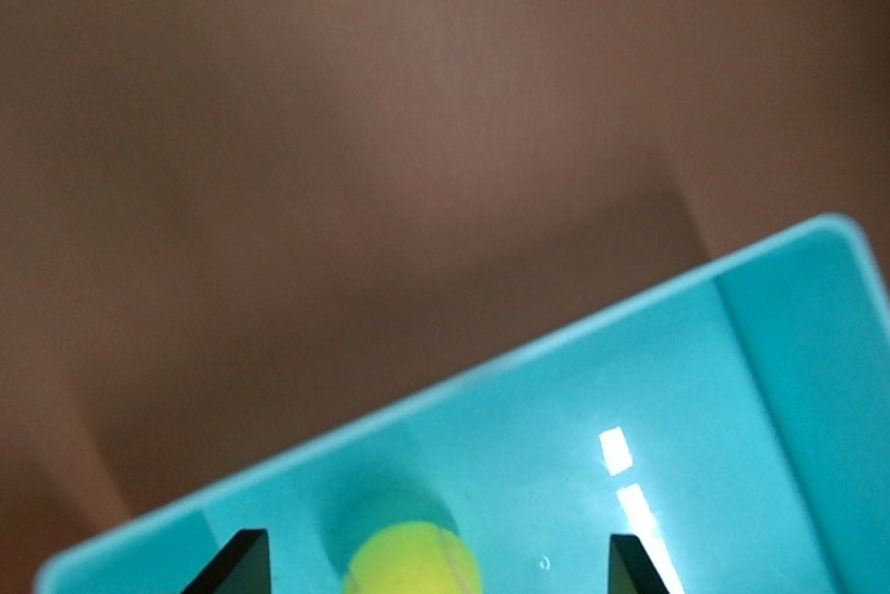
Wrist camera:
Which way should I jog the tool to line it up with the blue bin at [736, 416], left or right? Right.
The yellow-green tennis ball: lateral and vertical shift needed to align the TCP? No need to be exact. 2 cm left and 6 cm down.
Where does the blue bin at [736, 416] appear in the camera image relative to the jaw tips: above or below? Above.
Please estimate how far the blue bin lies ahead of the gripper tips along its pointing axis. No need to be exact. 13 cm.
